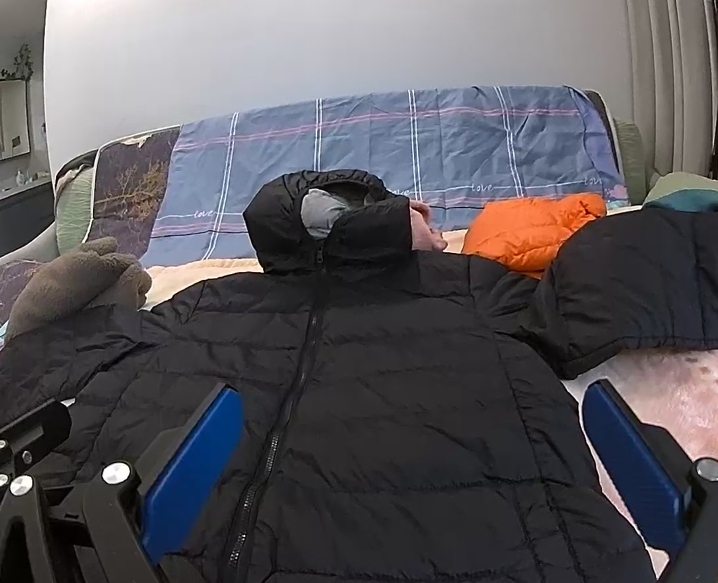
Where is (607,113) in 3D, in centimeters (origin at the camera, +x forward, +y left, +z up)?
(112.6, -85.6, 62.5)

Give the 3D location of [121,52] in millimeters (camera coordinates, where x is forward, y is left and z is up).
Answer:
(1352, 1112, 1025)

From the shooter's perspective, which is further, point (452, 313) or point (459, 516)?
point (452, 313)

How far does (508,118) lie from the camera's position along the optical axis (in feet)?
3.845

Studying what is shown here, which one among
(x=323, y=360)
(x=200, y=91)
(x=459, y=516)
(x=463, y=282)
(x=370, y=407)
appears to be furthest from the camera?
(x=200, y=91)

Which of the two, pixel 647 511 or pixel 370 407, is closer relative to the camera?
pixel 647 511

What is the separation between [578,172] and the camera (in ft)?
3.600

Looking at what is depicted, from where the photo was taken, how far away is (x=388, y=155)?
3.969 feet

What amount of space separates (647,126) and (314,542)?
1.745 meters

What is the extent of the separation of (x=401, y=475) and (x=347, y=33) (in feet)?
4.905

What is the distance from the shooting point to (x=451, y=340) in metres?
0.384

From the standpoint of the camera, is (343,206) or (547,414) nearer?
(547,414)

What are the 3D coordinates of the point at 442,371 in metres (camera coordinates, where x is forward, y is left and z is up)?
(0.340, -0.070, -0.069)

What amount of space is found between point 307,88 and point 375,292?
1.170m

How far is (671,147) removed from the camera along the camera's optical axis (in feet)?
3.662

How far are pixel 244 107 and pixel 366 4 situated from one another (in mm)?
601

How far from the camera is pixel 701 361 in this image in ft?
0.900

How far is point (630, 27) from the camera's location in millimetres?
1124

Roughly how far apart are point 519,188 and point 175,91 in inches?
54.22

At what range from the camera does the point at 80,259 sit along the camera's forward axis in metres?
0.508

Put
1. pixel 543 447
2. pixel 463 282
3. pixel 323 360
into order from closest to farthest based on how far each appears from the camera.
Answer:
pixel 543 447
pixel 323 360
pixel 463 282

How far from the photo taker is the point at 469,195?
1.137 meters

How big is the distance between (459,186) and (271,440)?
102.9cm
